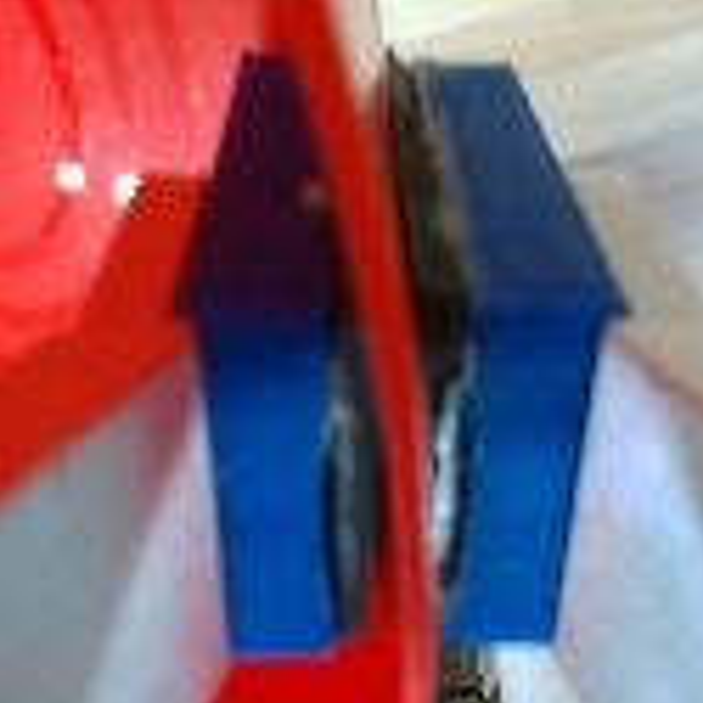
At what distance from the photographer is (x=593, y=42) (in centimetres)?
34.1

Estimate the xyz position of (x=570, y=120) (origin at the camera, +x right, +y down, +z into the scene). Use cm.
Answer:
(11.3, -8.9, 36.1)

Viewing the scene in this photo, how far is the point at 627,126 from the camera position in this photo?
36.6cm

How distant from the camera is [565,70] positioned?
34.7 centimetres

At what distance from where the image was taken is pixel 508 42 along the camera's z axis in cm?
33.7

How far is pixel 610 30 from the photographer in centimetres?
33.9

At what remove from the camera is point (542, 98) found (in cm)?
35.3

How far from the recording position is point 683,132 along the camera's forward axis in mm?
374

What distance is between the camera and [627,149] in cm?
37.6

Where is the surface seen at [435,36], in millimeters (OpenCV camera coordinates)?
(40, -112, 333)

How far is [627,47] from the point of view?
1.129 ft
